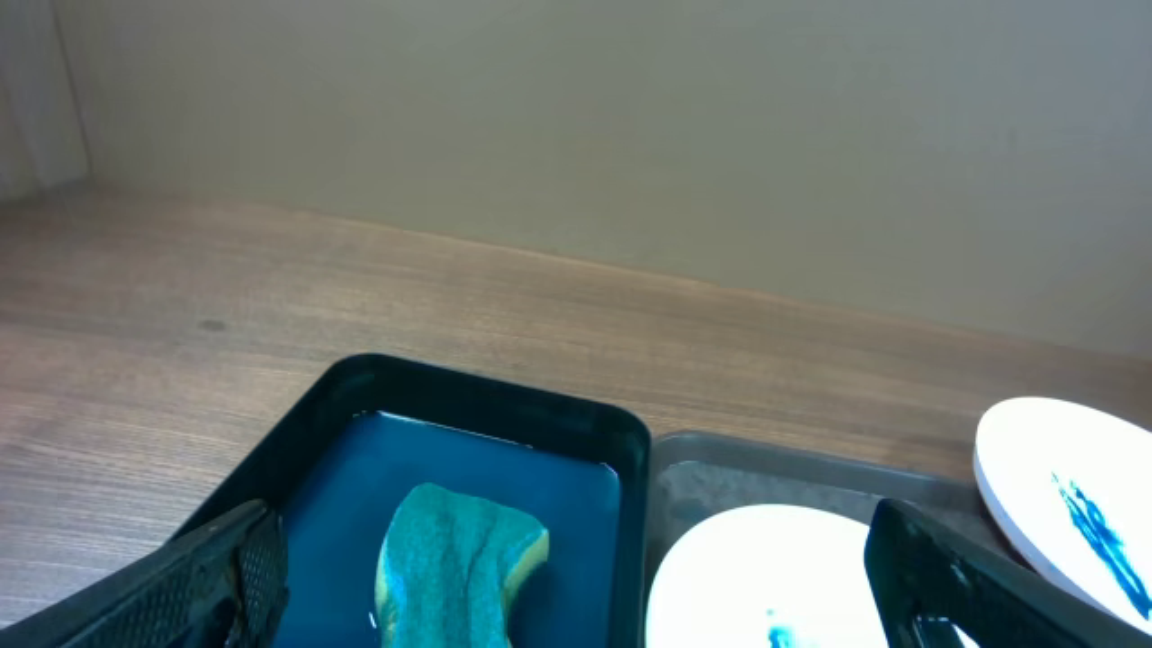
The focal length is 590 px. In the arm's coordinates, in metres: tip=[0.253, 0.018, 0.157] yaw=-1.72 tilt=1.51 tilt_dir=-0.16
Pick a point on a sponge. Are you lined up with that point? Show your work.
Sponge: pixel (459, 562)
Going straight down, the gripper lands: below the image
Error right in the image: about -0.027 m
Error up in the image: about 0.096 m
Image right, in the arm's axes = (cos(yaw), sin(yaw)) = (cos(-1.72), sin(-1.72)) = (-0.149, -0.989)
Image up, in the arm's axes = (-sin(yaw), cos(yaw)) = (0.989, -0.149)
Move = error right * image right + error up * image up = -0.027 * (-0.149, -0.989) + 0.096 * (0.989, -0.149) = (0.099, 0.012) m
Target = tip + move = (0.253, 0.018) + (0.099, 0.012) = (0.352, 0.030) m
Length of the move = sqrt(0.099^2 + 0.012^2) = 0.100 m
Lined up (within 0.02 m)? 0.100 >= 0.02, so no
